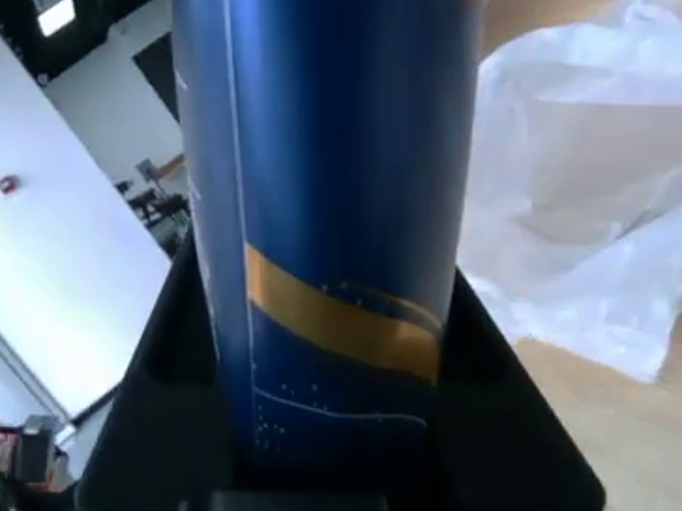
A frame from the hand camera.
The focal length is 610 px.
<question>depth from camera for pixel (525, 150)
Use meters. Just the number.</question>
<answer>0.51</answer>
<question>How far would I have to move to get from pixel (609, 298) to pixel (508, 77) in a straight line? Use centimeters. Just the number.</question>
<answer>23</answer>
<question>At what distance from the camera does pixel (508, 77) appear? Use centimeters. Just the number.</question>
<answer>47</answer>
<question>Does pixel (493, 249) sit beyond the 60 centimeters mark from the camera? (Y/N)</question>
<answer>N</answer>
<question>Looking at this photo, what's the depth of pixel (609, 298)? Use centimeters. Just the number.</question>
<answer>30</answer>
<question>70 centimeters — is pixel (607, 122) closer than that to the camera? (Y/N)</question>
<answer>Y</answer>
